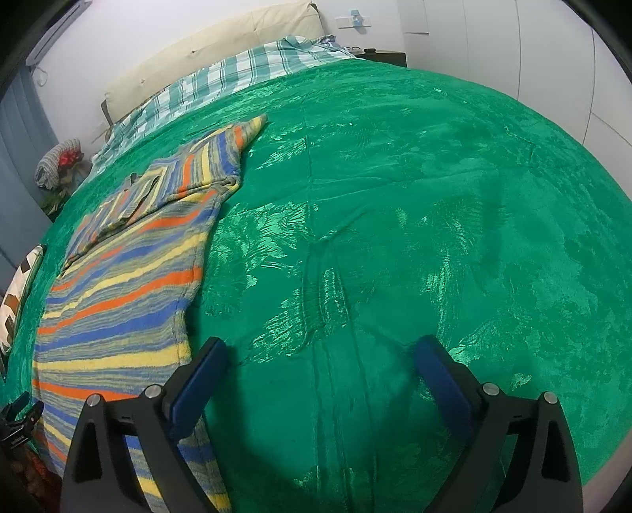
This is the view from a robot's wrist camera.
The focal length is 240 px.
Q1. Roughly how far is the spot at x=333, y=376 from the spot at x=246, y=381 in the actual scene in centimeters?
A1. 4.4

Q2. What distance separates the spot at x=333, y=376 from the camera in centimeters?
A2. 10.4

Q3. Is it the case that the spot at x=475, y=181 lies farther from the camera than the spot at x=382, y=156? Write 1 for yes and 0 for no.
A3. 0

